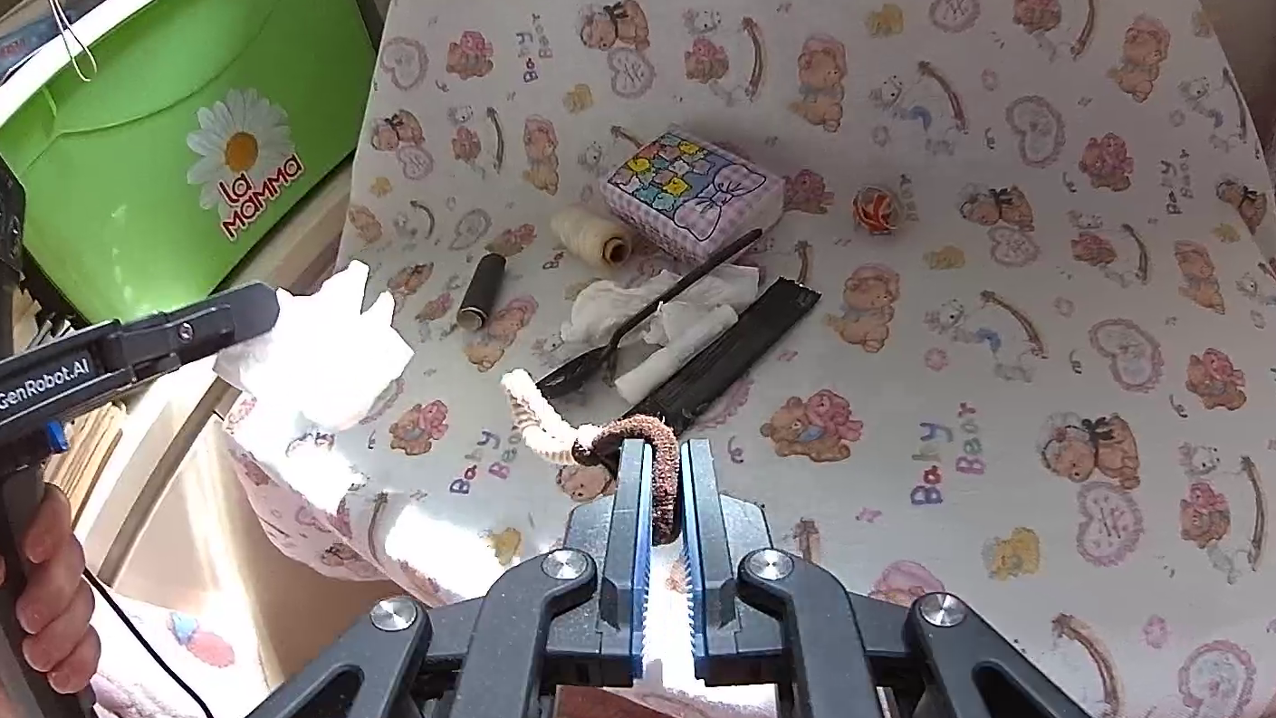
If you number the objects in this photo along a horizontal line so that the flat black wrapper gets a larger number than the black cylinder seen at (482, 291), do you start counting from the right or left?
left

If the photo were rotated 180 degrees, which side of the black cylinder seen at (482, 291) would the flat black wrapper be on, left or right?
left

